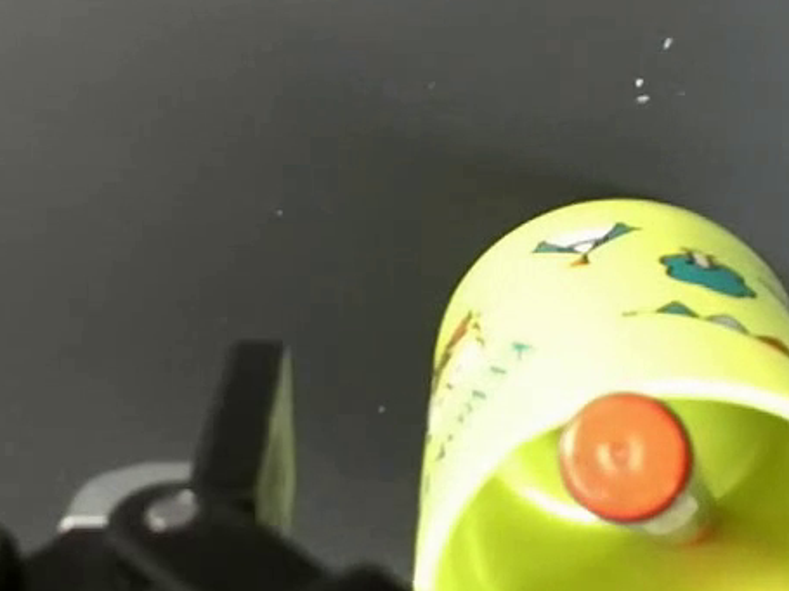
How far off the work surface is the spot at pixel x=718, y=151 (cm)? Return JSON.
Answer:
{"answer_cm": 0.0}
